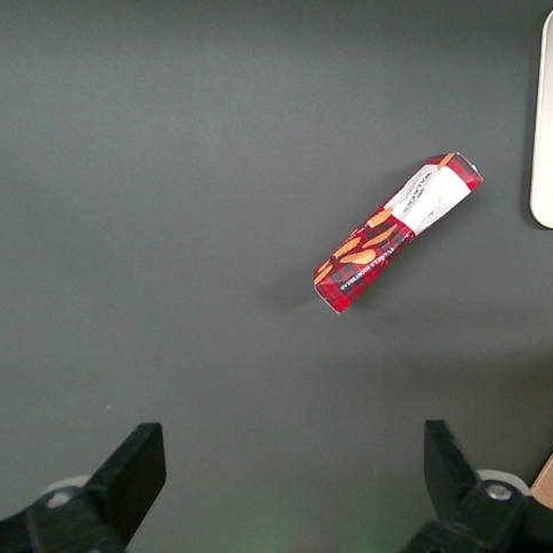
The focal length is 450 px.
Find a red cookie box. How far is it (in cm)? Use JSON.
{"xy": [395, 232], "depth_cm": 48.0}
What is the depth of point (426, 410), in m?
0.625
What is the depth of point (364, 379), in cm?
61.7
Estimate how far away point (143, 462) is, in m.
0.132
